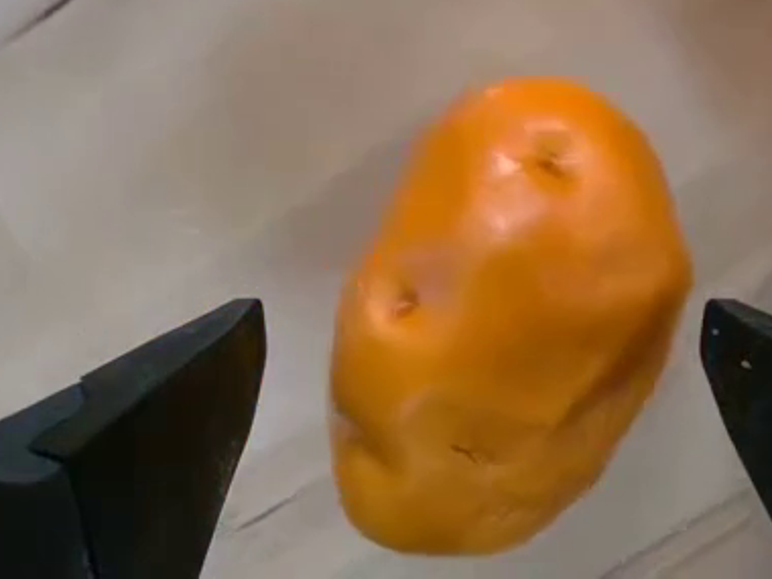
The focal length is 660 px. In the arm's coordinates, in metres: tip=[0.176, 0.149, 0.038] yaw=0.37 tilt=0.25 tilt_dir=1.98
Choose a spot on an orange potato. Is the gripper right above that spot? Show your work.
Orange potato: pixel (508, 315)
Where the gripper would land: (491, 333)
Offset right in the image ~ 0.002 m
Offset up in the image ~ 0.007 m
Image right, in the arm's axes = (cos(yaw), sin(yaw)) = (cos(0.37), sin(0.37)) = (0.932, 0.362)
Image up, in the arm's axes = (-sin(yaw), cos(yaw)) = (-0.362, 0.932)
Move = offset right * image right + offset up * image up = 0.002 * (0.932, 0.362) + 0.007 * (-0.362, 0.932) = (-0.001, 0.007) m
Goal = tip + move = (0.176, 0.149) + (-0.001, 0.007) = (0.175, 0.156) m
Length of the move = sqrt((-0.001)**2 + 0.007**2) = 0.007 m
Lined up (within 0.02 m)? 0.007 < 0.02, so yes
